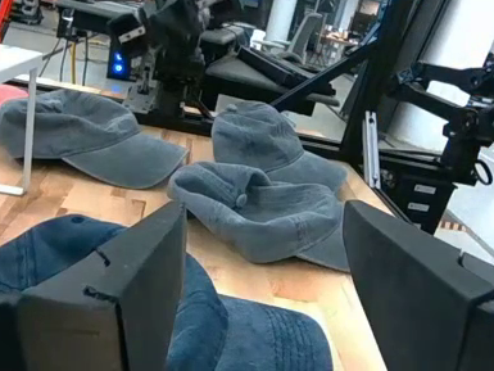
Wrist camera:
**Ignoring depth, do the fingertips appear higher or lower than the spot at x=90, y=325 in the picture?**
Higher.

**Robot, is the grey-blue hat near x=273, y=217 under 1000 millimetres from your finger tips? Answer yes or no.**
Yes.

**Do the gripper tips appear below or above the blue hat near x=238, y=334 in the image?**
Above.

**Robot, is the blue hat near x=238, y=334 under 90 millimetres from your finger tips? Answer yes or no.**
No.

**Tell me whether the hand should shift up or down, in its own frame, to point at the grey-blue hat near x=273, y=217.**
Down.

